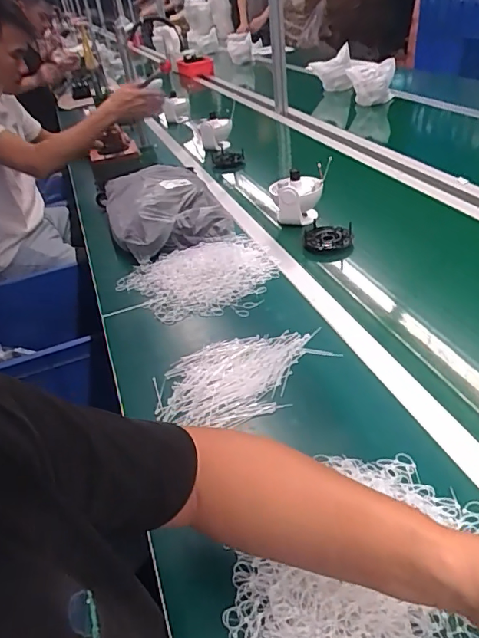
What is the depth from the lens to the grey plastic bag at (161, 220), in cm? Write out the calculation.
Edge pixels: (112, 235), (217, 199)
Real size across the line of sight ~ 26.1 cm
Apparent size = sqrt((217 - 112)**2 + (235 - 199)**2) = 111 px
Focal length ~ 480 px
Distance from the camera = focal length * real size / apparent size = 480 * 26.1 / 111 = 112.9 cm
